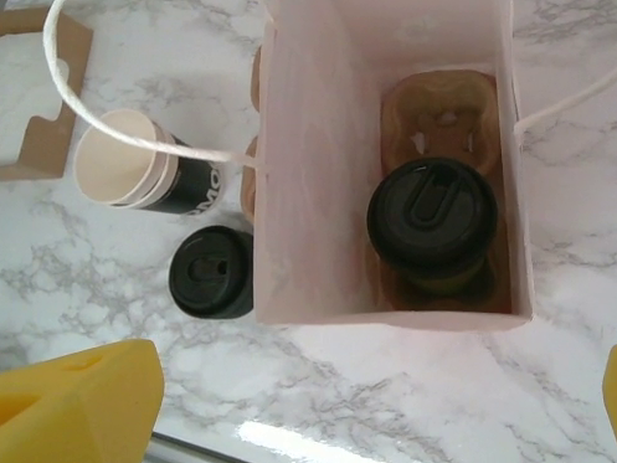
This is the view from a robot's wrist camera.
Suppose the image is mirrored top-to-bottom; is the takeout coffee then positioned lower in it than the brown pulp carrier? Return JSON.
=> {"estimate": "no"}
If you index the photo as a matrix with rows counted from the top, does the takeout coffee sit in an earlier row than the brown pulp carrier? Return JSON.
=> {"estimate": "no"}
To separate the brown pulp carrier from the gripper, is it good advice to move the brown pulp carrier toward the camera image's left? Return JSON.
=> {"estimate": "no"}
Is 'go right' good advice for getting the gripper to the brown pulp carrier, judging by the camera view? Return JSON.
=> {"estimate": "yes"}
